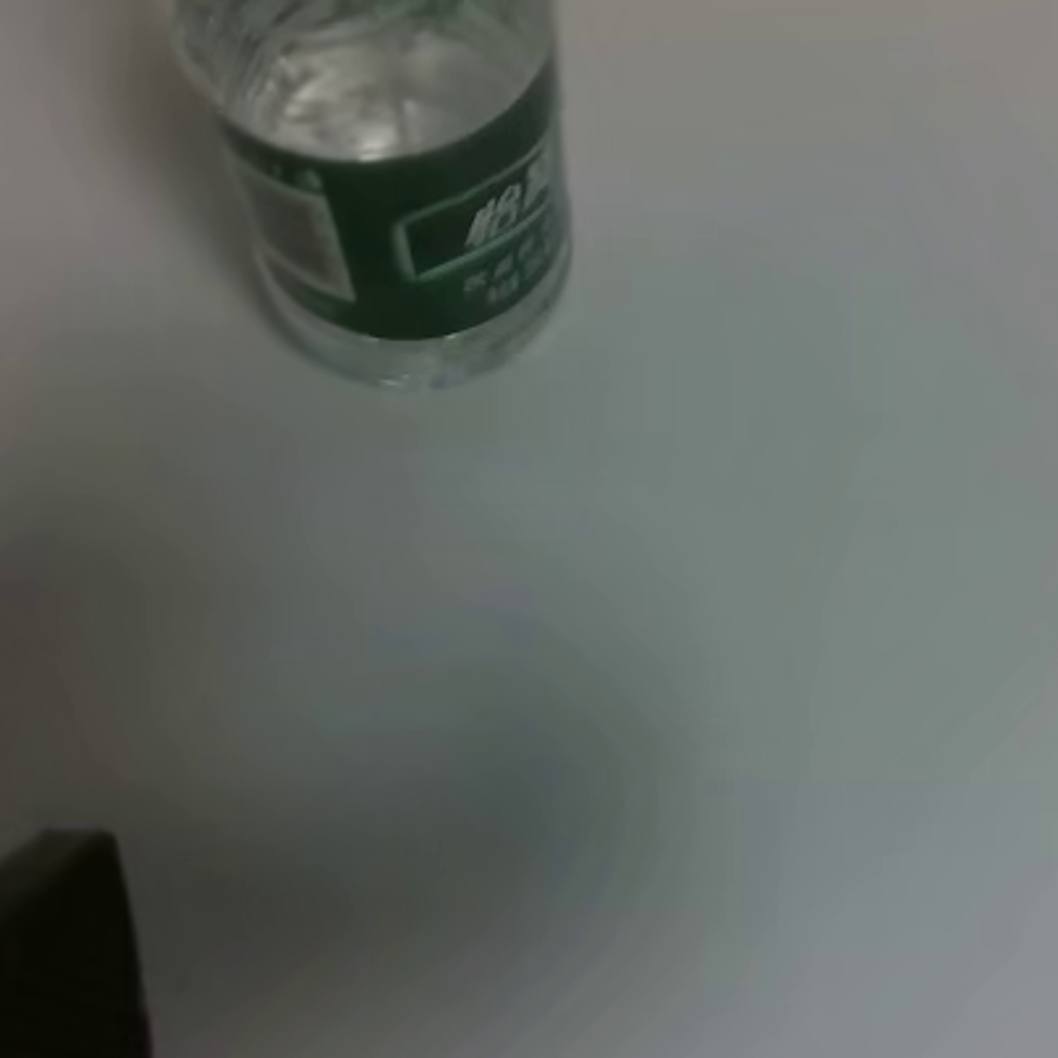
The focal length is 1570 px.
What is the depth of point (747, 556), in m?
0.292
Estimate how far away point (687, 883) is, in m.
0.265
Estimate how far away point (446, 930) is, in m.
0.259
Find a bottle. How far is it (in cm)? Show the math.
Pixel: (375, 74)
Opposite edges: (235, 169), (559, 145)
Size in pixels = √((559 − 235)² + (169 − 145)²) = 325 px
Real size ≈ 5.2 cm
Distance = focal length × real size ÷ size in pixels = 1570 × 5.2 ÷ 325 = 25.1 cm
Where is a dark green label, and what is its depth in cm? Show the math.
Pixel: (422, 244)
Opposite edges: (260, 245), (563, 189)
Size in pixels = √((563 − 260)² + (245 − 189)²) = 308 px
Real size ≈ 5.3 cm
Distance = focal length × real size ÷ size in pixels = 1570 × 5.3 ÷ 308 = 27.0 cm
